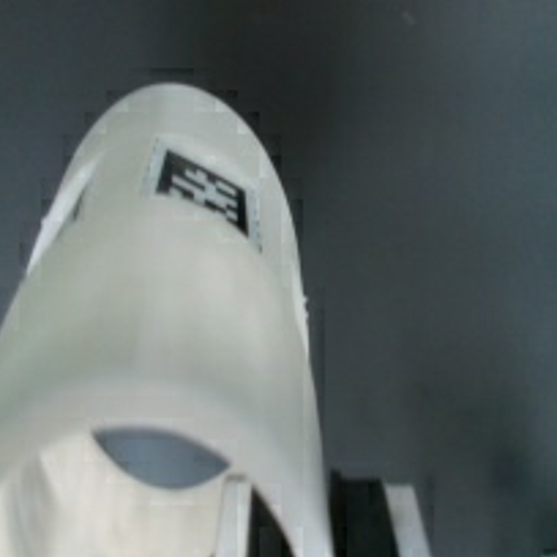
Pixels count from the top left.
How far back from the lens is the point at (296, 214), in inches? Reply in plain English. Looking through the camera, the point at (296, 214) is about 8.2in away.
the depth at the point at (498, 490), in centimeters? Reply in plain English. In camera coordinates, the point at (498, 490) has a depth of 23.7cm.
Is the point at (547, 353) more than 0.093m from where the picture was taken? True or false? true
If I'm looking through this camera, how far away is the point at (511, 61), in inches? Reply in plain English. From the viewpoint of this photo, the point at (511, 61) is 7.9in away.
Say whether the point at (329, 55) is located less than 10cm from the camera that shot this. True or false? false
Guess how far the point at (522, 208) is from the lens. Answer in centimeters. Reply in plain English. In camera coordinates, the point at (522, 208) has a depth of 21.3cm.
